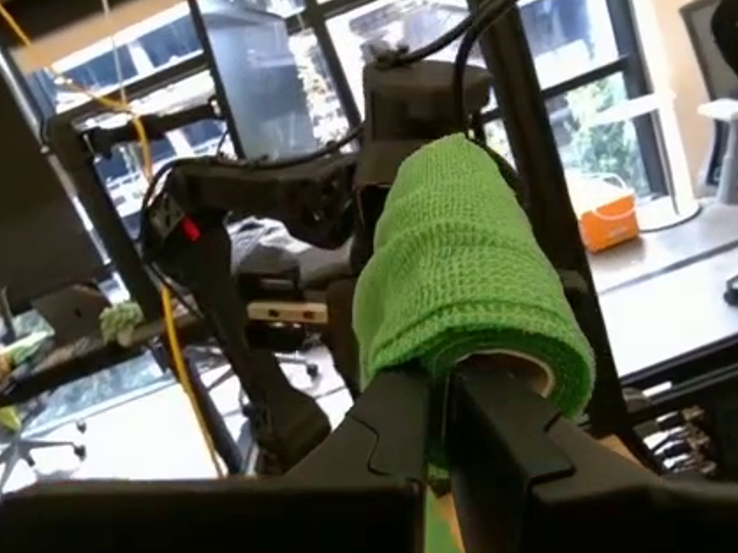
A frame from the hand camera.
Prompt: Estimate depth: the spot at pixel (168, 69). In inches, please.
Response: 127 inches

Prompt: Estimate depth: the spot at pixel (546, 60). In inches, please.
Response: 128 inches

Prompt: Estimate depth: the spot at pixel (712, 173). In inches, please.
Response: 85 inches

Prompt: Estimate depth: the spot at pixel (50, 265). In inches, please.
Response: 130 inches

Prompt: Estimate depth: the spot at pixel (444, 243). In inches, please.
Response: 4 inches

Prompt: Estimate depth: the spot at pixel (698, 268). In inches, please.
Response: 104 inches

